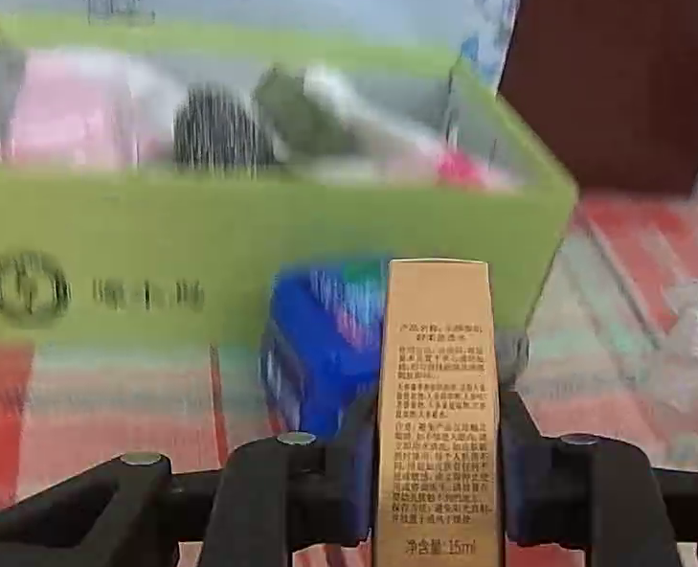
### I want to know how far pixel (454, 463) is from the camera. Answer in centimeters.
Approx. 11.2cm.

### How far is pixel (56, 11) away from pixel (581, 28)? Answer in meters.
Approx. 0.322m.

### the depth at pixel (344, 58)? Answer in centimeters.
Approx. 39.5cm.

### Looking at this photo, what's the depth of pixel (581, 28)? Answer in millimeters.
Approx. 423mm.

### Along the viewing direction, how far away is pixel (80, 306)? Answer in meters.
Approx. 0.276m.

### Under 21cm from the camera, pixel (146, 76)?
No.

